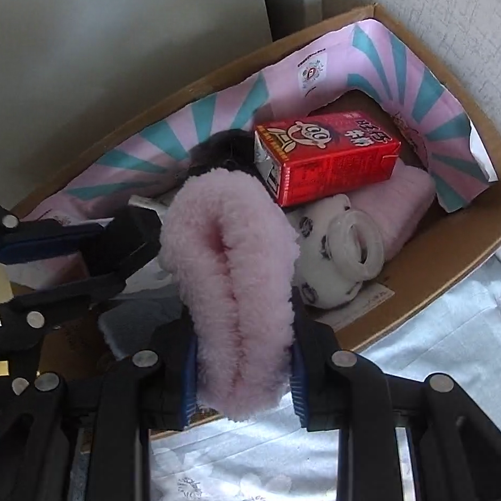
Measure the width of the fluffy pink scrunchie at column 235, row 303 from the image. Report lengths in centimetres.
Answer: 3.3
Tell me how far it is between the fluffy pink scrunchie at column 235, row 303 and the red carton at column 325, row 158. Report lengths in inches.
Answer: 4.4
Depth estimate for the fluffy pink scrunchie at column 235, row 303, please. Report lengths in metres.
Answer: 0.090
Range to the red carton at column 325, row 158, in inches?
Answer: 6.9
